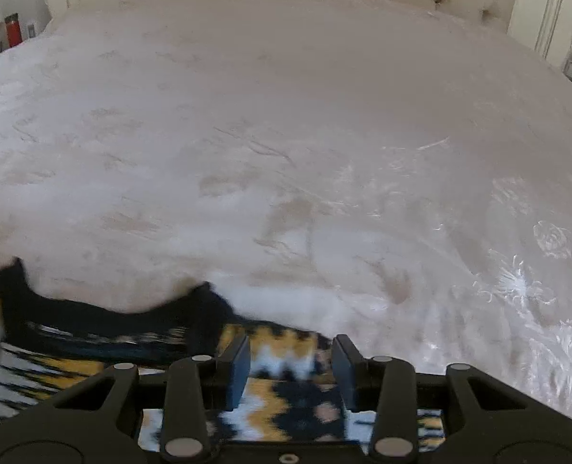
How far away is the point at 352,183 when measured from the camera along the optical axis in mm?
318

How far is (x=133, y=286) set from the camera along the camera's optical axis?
0.228m

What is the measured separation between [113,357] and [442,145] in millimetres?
386

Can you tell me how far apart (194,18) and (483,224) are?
66.7 cm

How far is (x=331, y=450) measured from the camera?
53mm

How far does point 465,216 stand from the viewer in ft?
0.977

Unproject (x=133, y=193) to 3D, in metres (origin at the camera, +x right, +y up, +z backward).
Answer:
(-0.135, 0.036, -0.295)

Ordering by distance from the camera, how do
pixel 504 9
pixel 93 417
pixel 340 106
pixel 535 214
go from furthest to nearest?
pixel 504 9 → pixel 340 106 → pixel 535 214 → pixel 93 417

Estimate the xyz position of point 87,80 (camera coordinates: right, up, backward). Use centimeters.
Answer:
(-31.8, 25.2, -47.4)

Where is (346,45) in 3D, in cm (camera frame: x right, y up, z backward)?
(10.2, 32.4, -55.1)

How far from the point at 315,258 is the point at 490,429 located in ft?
0.670

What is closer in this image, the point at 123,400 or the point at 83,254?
the point at 123,400

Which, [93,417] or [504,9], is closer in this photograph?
[93,417]

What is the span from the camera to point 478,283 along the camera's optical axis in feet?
0.796

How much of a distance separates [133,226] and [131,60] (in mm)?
404

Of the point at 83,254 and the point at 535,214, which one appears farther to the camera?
the point at 535,214

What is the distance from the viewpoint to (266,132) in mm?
369

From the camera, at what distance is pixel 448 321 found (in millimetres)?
220

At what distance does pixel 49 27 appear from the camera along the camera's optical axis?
75.2 centimetres

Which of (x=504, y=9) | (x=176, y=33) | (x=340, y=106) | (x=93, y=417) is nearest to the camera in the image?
(x=93, y=417)

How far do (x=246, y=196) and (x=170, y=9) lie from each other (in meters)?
0.656

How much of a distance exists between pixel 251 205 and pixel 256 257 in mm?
55

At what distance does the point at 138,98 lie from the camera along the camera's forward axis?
42.4cm
